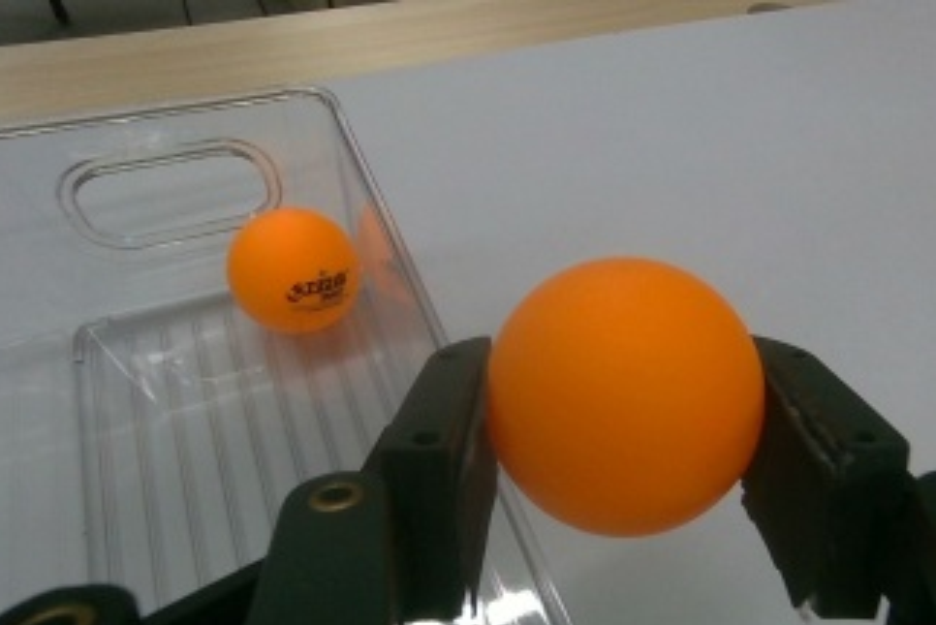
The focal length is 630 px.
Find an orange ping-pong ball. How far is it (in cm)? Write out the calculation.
Position in the image: (626, 373)
Opposite edges: (489, 396), (763, 396)
Apparent span = 763 - 489 = 274 px
Real span ≈ 3.3 cm
Depth = focal length · real span / apparent span = 630 · 3.3 / 274 = 7.6 cm
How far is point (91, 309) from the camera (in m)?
0.206
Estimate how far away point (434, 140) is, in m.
0.283
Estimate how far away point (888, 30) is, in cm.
40.0
